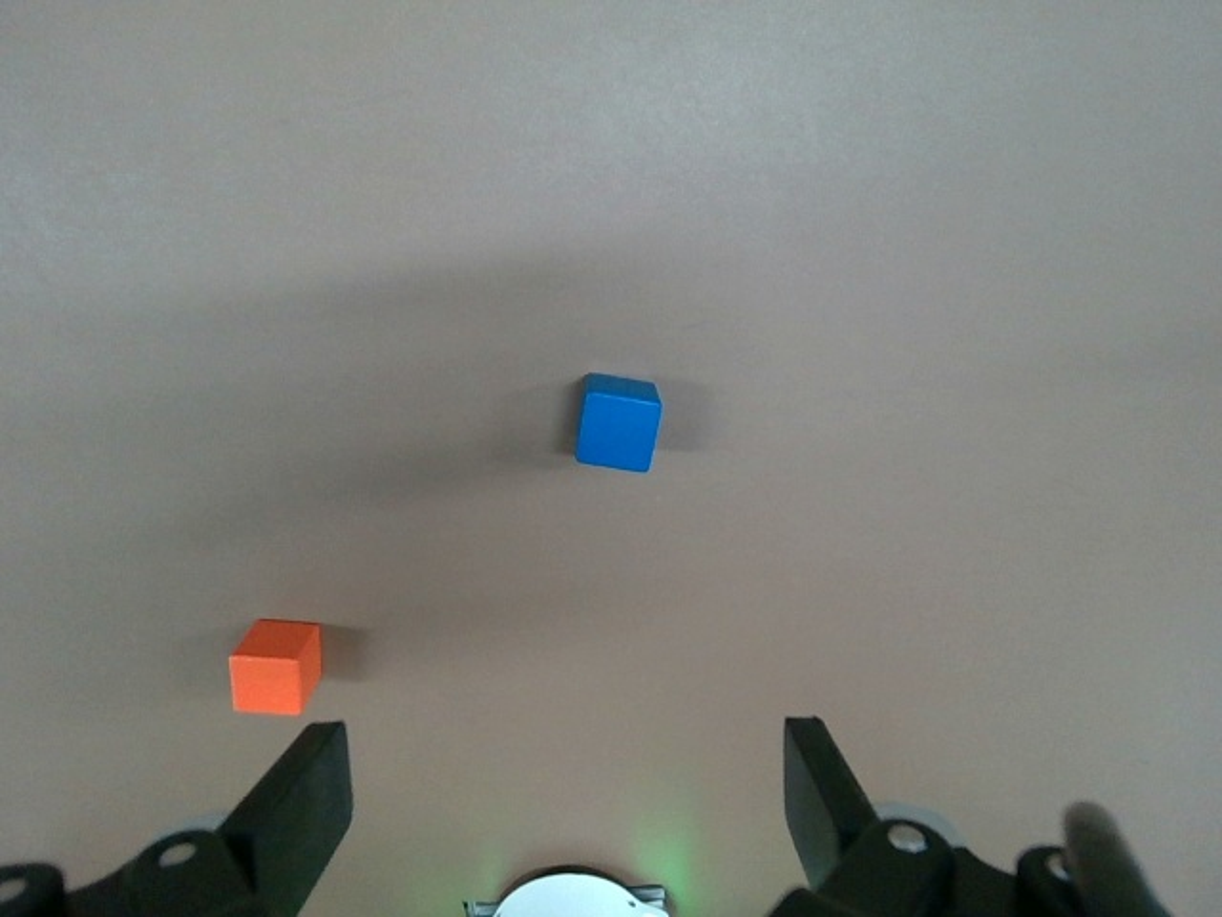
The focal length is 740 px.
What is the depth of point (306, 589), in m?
0.57
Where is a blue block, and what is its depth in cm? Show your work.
Location: (621, 409)
Edge pixels: (612, 467), (626, 379)
Apparent size = √((626 − 612)² + (467 − 379)²) = 89 px
Actual size ≈ 6.1 cm
Depth = focal length × actual size ÷ apparent size = 740 × 6.1 ÷ 89 = 50.7 cm
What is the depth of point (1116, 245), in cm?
49.5
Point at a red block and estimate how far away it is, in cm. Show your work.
Location: (277, 658)
Edge pixels: (275, 621), (275, 713)
Apparent size = 713 − 621 = 92 px
Actual size ≈ 6.7 cm
Depth = focal length × actual size ÷ apparent size = 740 × 6.7 ÷ 92 = 53.9 cm
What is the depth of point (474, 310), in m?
0.50
